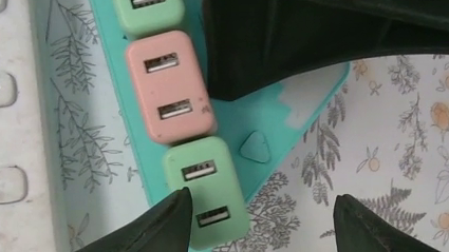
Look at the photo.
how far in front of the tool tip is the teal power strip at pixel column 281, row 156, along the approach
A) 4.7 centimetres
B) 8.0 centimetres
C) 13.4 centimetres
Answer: A)
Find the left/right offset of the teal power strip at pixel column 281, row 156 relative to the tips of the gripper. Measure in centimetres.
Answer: 0.8 centimetres to the right
